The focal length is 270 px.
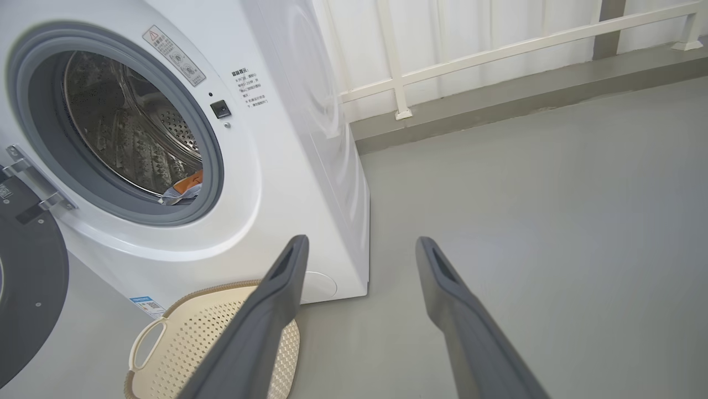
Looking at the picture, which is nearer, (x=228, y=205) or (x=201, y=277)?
(x=228, y=205)

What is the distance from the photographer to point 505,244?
0.565 meters

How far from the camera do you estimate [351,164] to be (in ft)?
2.180

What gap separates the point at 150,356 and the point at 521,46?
1.423 m

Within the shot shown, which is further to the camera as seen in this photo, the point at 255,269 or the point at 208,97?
the point at 255,269

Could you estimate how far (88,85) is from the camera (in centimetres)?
50.8

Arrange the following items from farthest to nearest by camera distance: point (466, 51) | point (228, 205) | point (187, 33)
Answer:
point (466, 51)
point (228, 205)
point (187, 33)

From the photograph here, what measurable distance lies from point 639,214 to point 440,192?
0.420m

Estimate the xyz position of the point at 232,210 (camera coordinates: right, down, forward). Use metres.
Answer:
(-0.212, 0.025, 0.471)

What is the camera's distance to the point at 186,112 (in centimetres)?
37.2

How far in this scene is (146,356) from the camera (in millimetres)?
492

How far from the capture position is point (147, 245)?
536mm

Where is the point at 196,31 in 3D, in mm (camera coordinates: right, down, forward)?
(-179, -188, 303)

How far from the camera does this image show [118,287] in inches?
23.89

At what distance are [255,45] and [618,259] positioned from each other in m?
0.661

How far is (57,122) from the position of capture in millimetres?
427

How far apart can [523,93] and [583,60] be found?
35.0cm

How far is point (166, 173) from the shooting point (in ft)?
2.240

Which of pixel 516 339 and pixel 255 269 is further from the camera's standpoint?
pixel 255 269

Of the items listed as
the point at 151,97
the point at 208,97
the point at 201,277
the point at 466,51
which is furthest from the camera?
the point at 466,51

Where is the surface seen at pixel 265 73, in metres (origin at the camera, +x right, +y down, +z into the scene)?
(-0.106, -0.147, 0.324)

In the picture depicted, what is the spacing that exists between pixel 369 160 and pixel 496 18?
0.692m

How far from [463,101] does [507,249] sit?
75.3cm
